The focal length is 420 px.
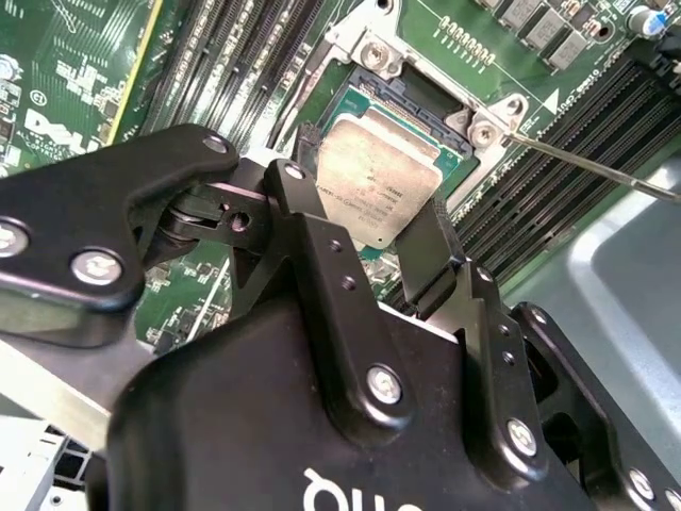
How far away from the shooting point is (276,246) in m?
0.10

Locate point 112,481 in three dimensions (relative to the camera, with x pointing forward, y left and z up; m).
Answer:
(0.052, 0.028, -0.029)

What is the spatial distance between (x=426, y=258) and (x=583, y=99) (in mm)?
77

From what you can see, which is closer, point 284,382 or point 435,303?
point 284,382

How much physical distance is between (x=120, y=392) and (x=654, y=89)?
17.4 centimetres

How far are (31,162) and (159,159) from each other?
0.10 meters

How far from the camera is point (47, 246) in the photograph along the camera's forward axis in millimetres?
61

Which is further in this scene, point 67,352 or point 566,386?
point 566,386

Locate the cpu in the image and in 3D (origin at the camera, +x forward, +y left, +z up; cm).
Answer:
(378, 181), at (15.0, -1.4, 2.6)

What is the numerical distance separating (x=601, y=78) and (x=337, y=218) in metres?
0.10

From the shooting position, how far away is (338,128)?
0.455ft

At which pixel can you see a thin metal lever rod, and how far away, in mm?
[597,169], 113 mm

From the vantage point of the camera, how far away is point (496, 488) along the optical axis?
69 mm

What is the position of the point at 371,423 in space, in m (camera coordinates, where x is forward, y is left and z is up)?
(0.061, -0.005, -0.024)

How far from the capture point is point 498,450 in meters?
0.07

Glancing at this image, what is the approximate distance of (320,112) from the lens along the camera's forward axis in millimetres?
146

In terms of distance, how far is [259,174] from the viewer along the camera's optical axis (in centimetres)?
12.1

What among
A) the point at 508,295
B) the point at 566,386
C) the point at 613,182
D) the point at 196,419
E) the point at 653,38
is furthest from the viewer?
the point at 508,295

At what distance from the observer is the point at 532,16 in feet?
0.41
